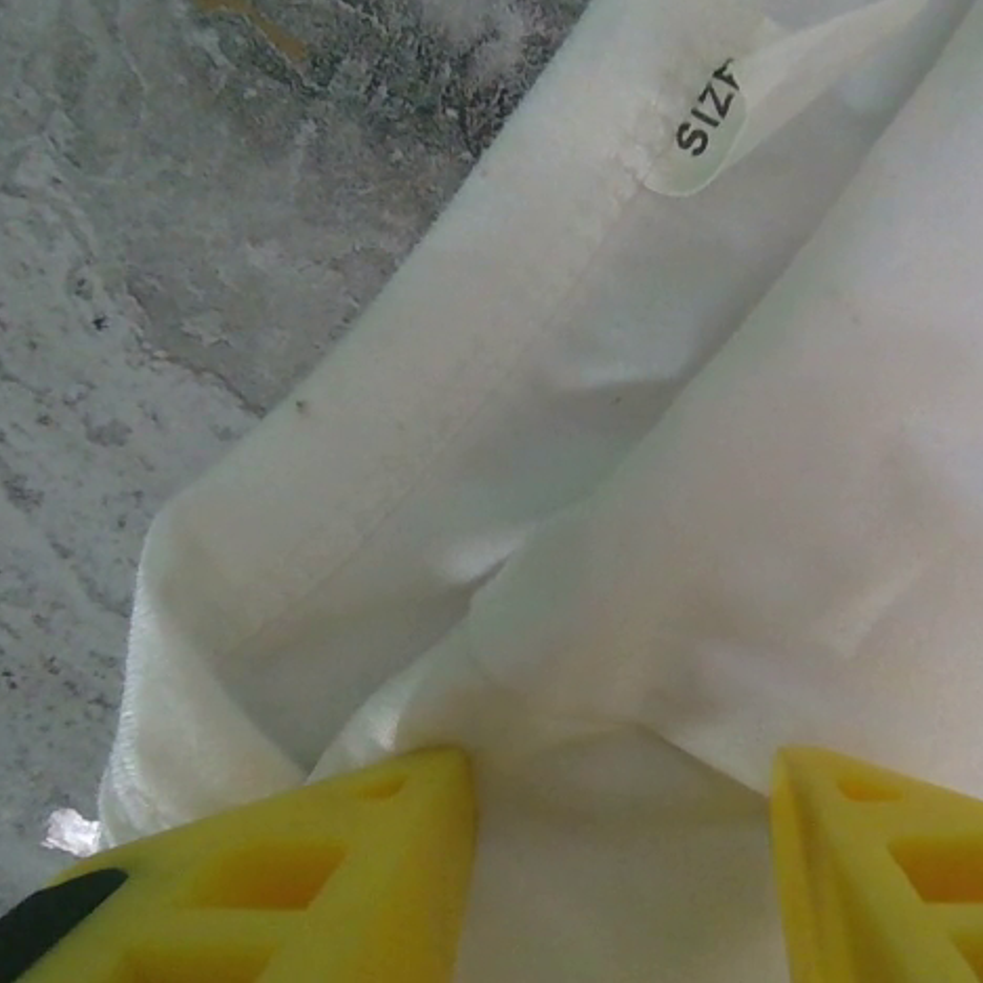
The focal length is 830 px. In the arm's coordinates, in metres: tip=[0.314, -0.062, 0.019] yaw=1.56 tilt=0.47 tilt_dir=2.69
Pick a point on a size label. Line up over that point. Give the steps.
Size label: at (706, 110)
Where the gripper would land: (615, 788)
Error right in the picture: about 0.010 m
Error up in the picture: about 0.077 m
Picture right, in the arm's axes = (cos(yaw), sin(yaw)) = (cos(1.56), sin(1.56)) = (0.011, 1.000)
Picture up, in the arm's axes = (-sin(yaw), cos(yaw)) = (-1.000, 0.011)
Move = error right * picture right + error up * picture up = 0.010 * (0.011, 1.000) + 0.077 * (-1.000, 0.011) = (-0.077, 0.011) m
Target = tip + move = (0.314, -0.062) + (-0.077, 0.011) = (0.237, -0.051) m
Distance to move = sqrt((-0.077)^2 + 0.011^2) = 0.078 m
Lined up before moving (within 0.02 m)? 0.078 >= 0.02, so no
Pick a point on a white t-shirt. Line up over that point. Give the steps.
White t-shirt: at (870, 400)
Where the gripper would land: (615, 788)
Error right in the picture: about 0.030 m
Error up in the picture: about 0.044 m
Picture right, in the arm's axes = (cos(yaw), sin(yaw)) = (cos(1.56), sin(1.56)) = (0.011, 1.000)
Picture up, in the arm's axes = (-sin(yaw), cos(yaw)) = (-1.000, 0.011)
Move = error right * picture right + error up * picture up = 0.030 * (0.011, 1.000) + 0.044 * (-1.000, 0.011) = (-0.044, 0.030) m
Target = tip + move = (0.314, -0.062) + (-0.044, 0.030) = (0.270, -0.032) m
Distance to move = sqrt((-0.044)^2 + 0.030^2) = 0.053 m
Lined up before moving (within 0.02 m)? 0.053 >= 0.02, so no
